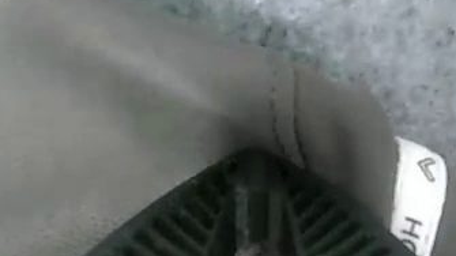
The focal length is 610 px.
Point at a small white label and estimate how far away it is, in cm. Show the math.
Location: (414, 198)
Opposite edges: (393, 198), (444, 201)
Apparent size = sqrt((444 - 393)**2 + (201 - 198)**2) = 51 px
Physical size ~ 1.1 cm
Depth = focal length * physical size / apparent size = 610 * 1.1 / 51 = 13.2 cm
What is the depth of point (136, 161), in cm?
12.3
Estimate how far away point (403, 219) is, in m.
0.126
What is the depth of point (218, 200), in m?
0.114
